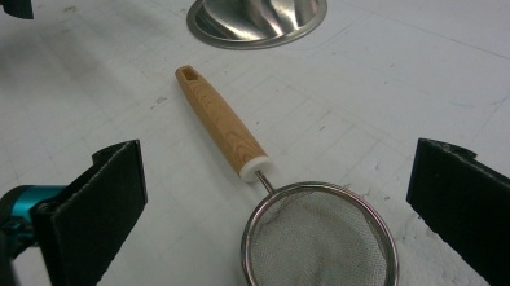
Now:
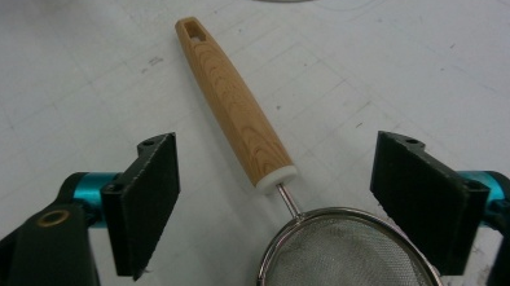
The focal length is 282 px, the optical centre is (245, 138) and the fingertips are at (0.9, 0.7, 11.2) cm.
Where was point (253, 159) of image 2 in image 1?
[236, 154]
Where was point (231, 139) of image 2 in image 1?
[219, 144]
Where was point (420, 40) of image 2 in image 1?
[366, 64]
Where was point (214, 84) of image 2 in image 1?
[204, 107]
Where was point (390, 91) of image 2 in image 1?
[345, 102]
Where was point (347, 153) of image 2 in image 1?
[314, 149]
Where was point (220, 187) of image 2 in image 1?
[214, 183]
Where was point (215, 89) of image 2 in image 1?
[205, 110]
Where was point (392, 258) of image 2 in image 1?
[352, 219]
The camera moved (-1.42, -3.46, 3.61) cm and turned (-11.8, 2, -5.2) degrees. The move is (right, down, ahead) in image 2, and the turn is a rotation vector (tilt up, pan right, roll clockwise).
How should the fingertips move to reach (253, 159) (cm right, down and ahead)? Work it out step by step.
In image 1: (236, 154)
Lens distortion: small
Corrected for the turn = (236, 154) rotated by (11.8, -2, 5.2) degrees = (227, 94)
Shift in y = 94 - 159 = -65 px
Pixels from centre = 94 - 138 = -44 px
Depth = (focal length * move down - pixels from centre * move ahead) / shift = (282 * (-3.46) - (-44) * 3.61) / (-65) = (-975.72 - (-158.84)) / (-65) = -816.88 / (-65) = 12.6 cm
Right of the camera = (x - centre x) * depth / focal length = (253 - 245) * 12.6 / 282 = 0.4 cm
Down from the camera = (y - centre y) * depth / focal length = (159 - 138) * 12.6 / 282 = 0.9 cm
Offset = (right, down, depth) - fingertips = (0.4, 0.9, 12.6) - (0.9, 0.7, 11.2) = (-0.5, 0.2, 1.4) cm
Would the fingertips close on that exact spot? maybe
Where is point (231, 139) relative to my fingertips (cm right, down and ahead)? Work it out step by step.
In image 1: (219, 144)
Lens distortion: small
Corrected for the turn = (219, 144) rotated by (11.8, -2, 5.2) degrees = (211, 82)
Shift in y = 82 - 139 = -57 px
Pixels from centre = 82 - 138 = -56 px
Depth = (focal length * move down - pixels from centre * move ahead) / shift = (282 * (-3.46) - (-56) * 3.61) / (-57) = (-975.72 - (-202.16)) / (-57) = -773.56 / (-57) = 13.6 cm
Right of the camera = (x - centre x) * depth / focal length = (231 - 245) * 13.6 / 282 = -0.7 cm
Down from the camera = (y - centre y) * depth / focal length = (139 - 138) * 13.6 / 282 = 0.0 cm
Offset = (right, down, depth) - fingertips = (-0.7, 0.0, 13.6) - (0.9, 0.7, 11.2) = (-1.6, -0.7, 2.4) cm
Would the fingertips close on that exact spot? no
